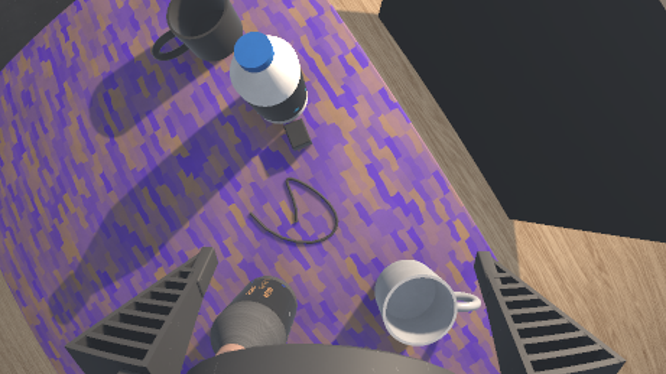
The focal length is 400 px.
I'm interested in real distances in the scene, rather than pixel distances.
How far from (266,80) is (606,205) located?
29.54 inches

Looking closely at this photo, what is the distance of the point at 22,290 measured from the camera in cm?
45.1

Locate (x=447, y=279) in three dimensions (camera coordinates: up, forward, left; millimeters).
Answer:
(-110, 444, -132)

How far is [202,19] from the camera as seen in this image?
44.5cm

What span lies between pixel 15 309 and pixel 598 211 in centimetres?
217.9

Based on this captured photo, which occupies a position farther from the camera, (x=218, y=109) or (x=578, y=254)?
(x=578, y=254)

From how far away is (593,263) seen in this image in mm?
1314

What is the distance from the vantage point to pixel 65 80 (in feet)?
1.481

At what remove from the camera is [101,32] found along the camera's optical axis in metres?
0.451

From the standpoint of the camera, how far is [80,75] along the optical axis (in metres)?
0.451

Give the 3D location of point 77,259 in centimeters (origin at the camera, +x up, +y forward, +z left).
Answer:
(-9.8, 45.0, 34.2)

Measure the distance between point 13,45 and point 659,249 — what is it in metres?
2.210

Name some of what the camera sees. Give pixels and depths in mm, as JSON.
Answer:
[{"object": "block", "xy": [298, 135], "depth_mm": 423}, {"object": "mug", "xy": [418, 302], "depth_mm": 440}, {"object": "bottle", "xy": [256, 316], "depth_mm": 315}]

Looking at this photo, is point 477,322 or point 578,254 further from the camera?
point 578,254

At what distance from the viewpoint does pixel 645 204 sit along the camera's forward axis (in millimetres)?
568

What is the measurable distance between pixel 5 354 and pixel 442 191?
2104mm

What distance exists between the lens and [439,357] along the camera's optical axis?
0.444 metres
